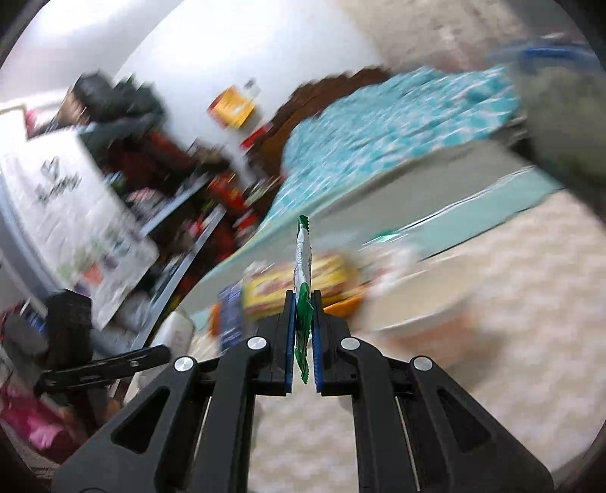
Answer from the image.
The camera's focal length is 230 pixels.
**Let me know the depth of the surface at (x=285, y=110). Measure in cm. Leave out the unit.**
207.0

**Give me the depth of the surface at (x=465, y=244). Measure in cm. Leave out the unit.**
23.8

**Estimate how far from the lens the surface at (x=453, y=210) is. Measure in cm. Leave out the unit.**
29.7

